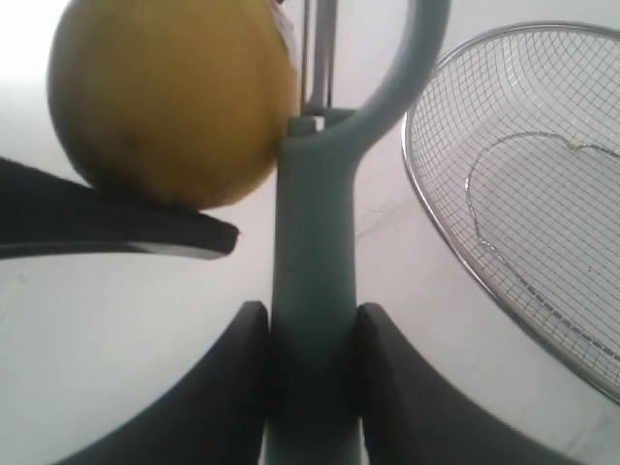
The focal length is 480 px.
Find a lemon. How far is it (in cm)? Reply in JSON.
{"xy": [172, 92], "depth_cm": 9.2}
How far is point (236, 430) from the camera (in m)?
0.075
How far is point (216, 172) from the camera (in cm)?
10.0
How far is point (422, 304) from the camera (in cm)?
30.7
